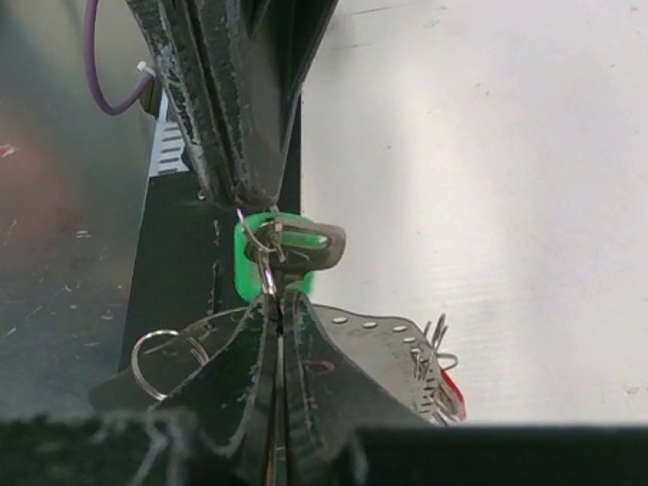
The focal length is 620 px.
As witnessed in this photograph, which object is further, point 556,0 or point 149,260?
point 556,0

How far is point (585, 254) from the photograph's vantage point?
39.8 centimetres

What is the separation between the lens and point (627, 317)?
37.4cm

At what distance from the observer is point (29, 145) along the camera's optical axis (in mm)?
546

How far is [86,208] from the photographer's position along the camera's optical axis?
19.51 inches

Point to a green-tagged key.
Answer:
(287, 250)

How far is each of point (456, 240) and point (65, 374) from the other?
0.286 m

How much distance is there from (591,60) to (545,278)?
187 mm

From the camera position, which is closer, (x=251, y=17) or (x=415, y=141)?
(x=251, y=17)

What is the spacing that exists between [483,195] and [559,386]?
5.37 inches

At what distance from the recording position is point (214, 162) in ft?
0.439

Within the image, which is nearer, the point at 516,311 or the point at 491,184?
the point at 516,311

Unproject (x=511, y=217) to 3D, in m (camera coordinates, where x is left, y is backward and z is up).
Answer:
(-0.124, -0.420, 0.017)

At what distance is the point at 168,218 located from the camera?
0.472m

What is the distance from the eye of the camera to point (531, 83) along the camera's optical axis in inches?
18.54

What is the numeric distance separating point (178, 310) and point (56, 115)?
25.5 centimetres

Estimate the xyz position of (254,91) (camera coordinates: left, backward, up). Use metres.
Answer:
(0.015, -0.130, 0.032)

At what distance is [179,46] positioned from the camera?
0.123 meters
